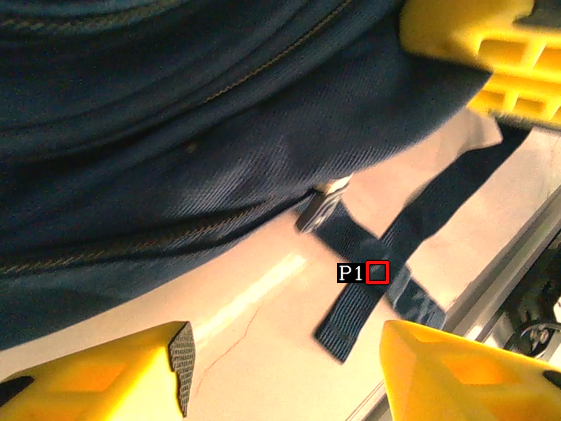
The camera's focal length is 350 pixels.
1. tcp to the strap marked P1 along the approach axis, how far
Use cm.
9.2cm.
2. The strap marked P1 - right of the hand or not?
Yes.
